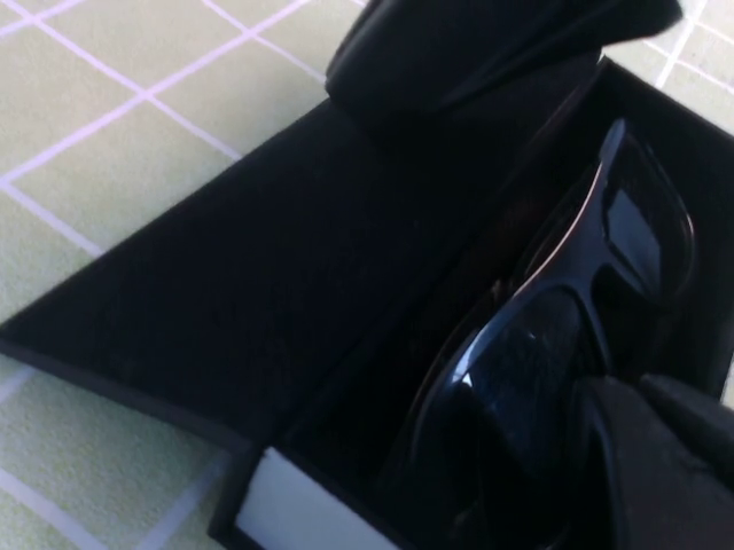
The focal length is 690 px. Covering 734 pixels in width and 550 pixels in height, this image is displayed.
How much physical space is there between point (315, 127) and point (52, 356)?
0.269 feet

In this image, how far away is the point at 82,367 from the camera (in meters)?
0.138

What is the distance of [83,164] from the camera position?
167mm

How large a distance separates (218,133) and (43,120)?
0.043 meters

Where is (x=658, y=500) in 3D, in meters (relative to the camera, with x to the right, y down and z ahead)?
(0.032, 0.024, 0.076)

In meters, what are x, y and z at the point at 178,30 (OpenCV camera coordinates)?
(-0.055, -0.076, 0.208)

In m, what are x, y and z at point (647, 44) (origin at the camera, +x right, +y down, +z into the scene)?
(0.119, -0.101, 0.293)

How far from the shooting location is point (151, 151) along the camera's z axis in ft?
0.578

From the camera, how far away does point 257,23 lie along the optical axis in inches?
8.72

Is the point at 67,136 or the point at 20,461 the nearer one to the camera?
the point at 20,461

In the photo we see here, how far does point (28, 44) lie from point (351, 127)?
0.299 feet

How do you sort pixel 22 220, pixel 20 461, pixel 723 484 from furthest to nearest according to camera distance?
pixel 22 220, pixel 20 461, pixel 723 484

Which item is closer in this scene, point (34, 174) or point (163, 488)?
point (163, 488)

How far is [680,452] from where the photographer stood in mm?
87

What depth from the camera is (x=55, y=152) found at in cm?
16.7

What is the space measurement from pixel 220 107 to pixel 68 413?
0.098 metres

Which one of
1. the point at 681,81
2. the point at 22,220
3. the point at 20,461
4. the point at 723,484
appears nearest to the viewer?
the point at 723,484

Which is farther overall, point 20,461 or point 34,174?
point 34,174

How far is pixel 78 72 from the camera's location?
0.185m

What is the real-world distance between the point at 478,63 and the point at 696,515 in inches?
4.05

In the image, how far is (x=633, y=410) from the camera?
0.098 meters

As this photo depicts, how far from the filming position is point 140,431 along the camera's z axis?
131mm
